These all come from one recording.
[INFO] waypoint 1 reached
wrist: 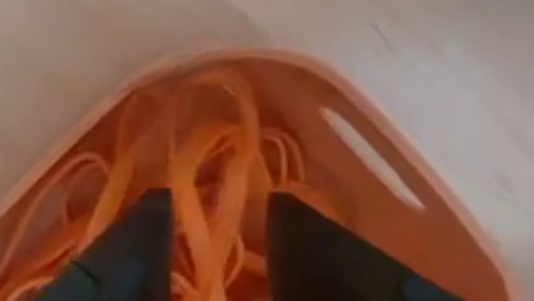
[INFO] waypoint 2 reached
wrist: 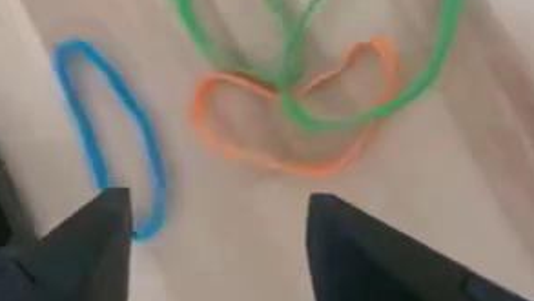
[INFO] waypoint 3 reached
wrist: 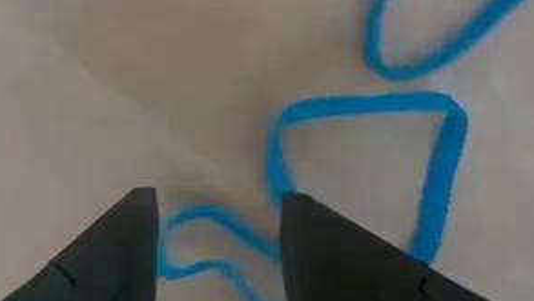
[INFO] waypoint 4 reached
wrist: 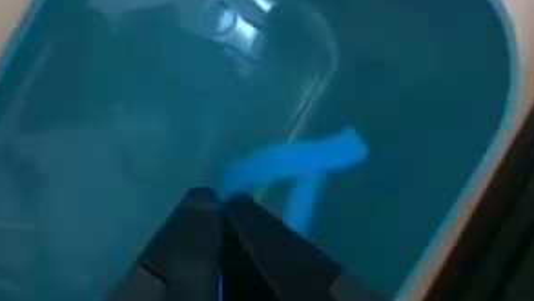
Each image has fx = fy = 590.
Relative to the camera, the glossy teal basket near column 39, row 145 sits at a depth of 0.153 meters.
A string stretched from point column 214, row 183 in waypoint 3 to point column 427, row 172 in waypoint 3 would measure 0.058 meters.
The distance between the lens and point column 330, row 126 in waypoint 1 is 0.149 meters.
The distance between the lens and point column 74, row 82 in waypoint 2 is 0.216 meters.
